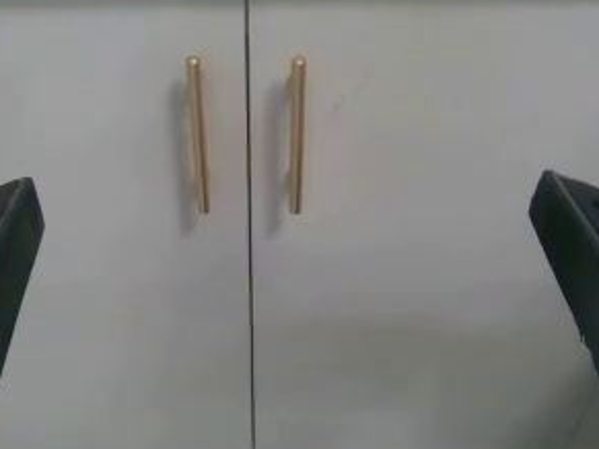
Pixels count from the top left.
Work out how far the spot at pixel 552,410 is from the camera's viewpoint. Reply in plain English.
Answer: The camera is separated from the spot at pixel 552,410 by 80.9 centimetres.
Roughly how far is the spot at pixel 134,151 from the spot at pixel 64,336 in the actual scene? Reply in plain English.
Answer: The spot at pixel 134,151 and the spot at pixel 64,336 sit about 24.9 centimetres from each other.
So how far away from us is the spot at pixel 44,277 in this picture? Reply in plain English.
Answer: The spot at pixel 44,277 has a depth from the camera of 63.0 centimetres.
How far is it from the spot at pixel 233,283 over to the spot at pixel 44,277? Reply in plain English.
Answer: The segment joining the spot at pixel 233,283 and the spot at pixel 44,277 has a length of 18.6 centimetres.
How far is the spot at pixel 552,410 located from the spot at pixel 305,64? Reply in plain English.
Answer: The spot at pixel 552,410 and the spot at pixel 305,64 are 55.0 centimetres apart.
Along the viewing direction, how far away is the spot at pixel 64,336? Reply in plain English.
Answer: In camera coordinates, the spot at pixel 64,336 has a depth of 68.4 centimetres.
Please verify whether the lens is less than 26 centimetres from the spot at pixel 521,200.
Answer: no
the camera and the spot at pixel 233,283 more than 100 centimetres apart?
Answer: no
